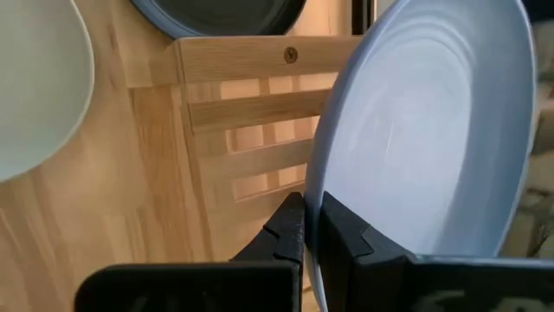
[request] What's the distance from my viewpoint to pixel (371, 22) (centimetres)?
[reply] About 36.0cm.
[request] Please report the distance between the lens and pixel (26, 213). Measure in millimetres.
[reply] About 242mm.
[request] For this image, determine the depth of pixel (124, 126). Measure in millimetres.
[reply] About 265mm.
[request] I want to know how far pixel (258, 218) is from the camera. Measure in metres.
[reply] About 0.161m.
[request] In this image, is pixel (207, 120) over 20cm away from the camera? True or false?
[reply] False.
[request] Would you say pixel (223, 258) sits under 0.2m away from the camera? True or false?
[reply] True.
